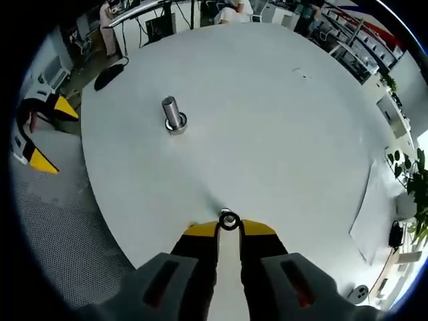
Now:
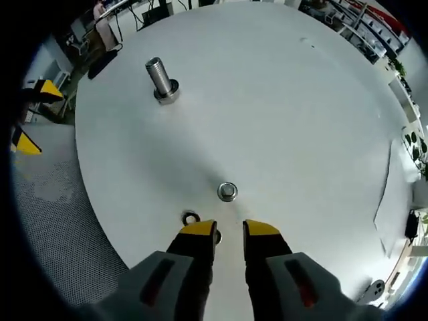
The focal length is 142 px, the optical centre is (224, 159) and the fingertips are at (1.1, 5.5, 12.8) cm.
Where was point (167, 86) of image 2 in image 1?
[177, 120]
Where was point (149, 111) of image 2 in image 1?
[158, 138]
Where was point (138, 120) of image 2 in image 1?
[149, 145]
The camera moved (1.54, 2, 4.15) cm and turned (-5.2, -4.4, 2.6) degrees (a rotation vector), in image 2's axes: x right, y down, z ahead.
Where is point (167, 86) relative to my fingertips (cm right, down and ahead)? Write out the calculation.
In image 1: (177, 120)
Lens distortion: too large to triangulate
Depth by eye ≈ 15.1 cm
Right of the camera ≈ -7.1 cm
Down from the camera ≈ -9.2 cm
From the fingertips = (right, down, depth) - fingertips = (-7.1, -9.2, 15.1) - (1.1, 5.5, 12.8) = (-8.2, -14.7, 2.3) cm
Would the fingertips close on that exact spot? no
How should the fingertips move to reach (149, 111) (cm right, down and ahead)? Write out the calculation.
In image 1: (158, 138)
Lens distortion: too large to triangulate
Depth by eye ≈ 17.2 cm
Right of the camera ≈ -10.6 cm
Down from the camera ≈ -6.8 cm
From the fingertips = (right, down, depth) - fingertips = (-10.6, -6.8, 17.2) - (1.1, 5.5, 12.8) = (-11.7, -12.3, 4.4) cm
Would the fingertips close on that exact spot? no
